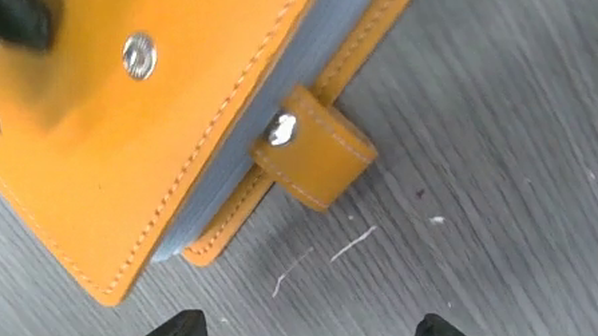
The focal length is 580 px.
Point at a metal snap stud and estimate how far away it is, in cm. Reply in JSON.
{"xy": [141, 55], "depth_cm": 11.5}
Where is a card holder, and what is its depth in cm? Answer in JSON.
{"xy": [167, 115], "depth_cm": 11.5}
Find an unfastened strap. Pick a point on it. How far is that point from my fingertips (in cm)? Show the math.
Where the fingertips would meet: at (305, 324), depth ≈ 14.9 cm
Unfastened strap: at (325, 158), depth ≈ 14.1 cm
Forward = object depth - fingertip depth = 14.1 - 14.9 = -0.8 cm
Right of the fingertips ≈ 0.5 cm
Down from the fingertips ≈ -4.1 cm
Total distance = √(forward² + right² + down²) = √((-0.8)² + 0.5² + (-4.1)²) = 4.2 cm
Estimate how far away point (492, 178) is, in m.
0.155
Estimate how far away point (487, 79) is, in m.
0.146
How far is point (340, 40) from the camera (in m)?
0.140
